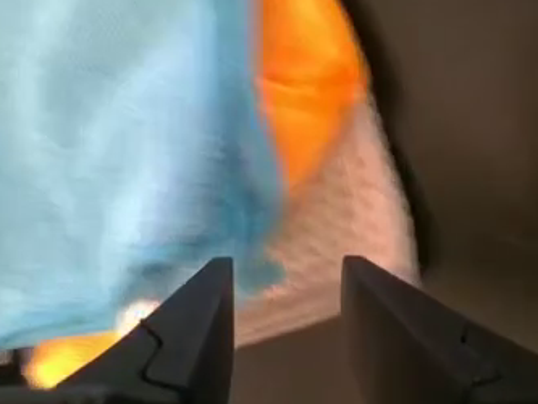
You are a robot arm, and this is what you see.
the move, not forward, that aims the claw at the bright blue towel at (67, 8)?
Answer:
left 6.9 cm; up 5.4 cm
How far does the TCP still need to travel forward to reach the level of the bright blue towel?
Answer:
8.9 cm
